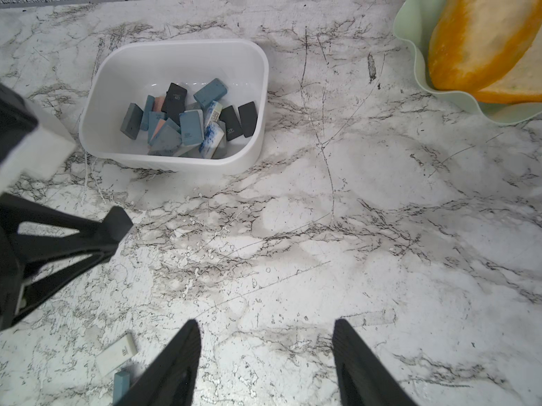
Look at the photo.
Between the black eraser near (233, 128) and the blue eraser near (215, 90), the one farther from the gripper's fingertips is the blue eraser.
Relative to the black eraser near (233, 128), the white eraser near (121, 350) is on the left in the image.
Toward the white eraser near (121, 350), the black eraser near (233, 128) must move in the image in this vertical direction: down.
